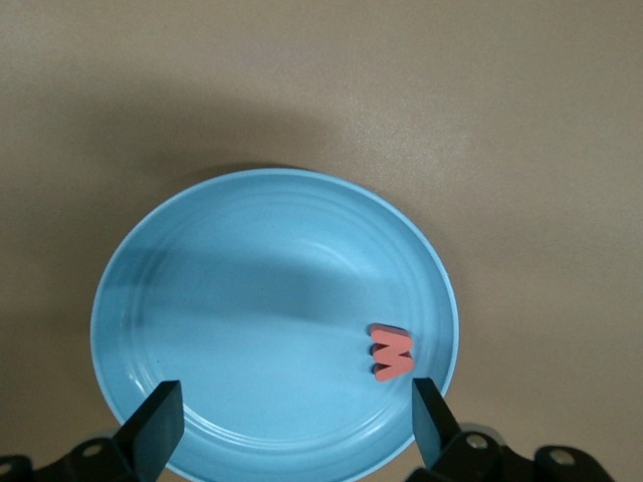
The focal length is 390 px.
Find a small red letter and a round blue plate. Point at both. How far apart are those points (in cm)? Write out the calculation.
Small red letter: pixel (390, 352), depth ≈ 23.0 cm
Round blue plate: pixel (250, 300), depth ≈ 22.5 cm
Gap in the image plane ≈ 8.8 cm
Depth gap = 23.0 - 22.5 = 0.5 cm
Straight-line distance = √(gap in the image plane² + depth gap²) = √(8.8² + 0.5²) = 8.8 cm
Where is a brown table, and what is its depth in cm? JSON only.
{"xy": [522, 121], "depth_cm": 21.4}
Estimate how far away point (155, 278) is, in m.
0.213
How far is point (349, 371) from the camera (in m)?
0.240
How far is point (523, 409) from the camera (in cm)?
26.2
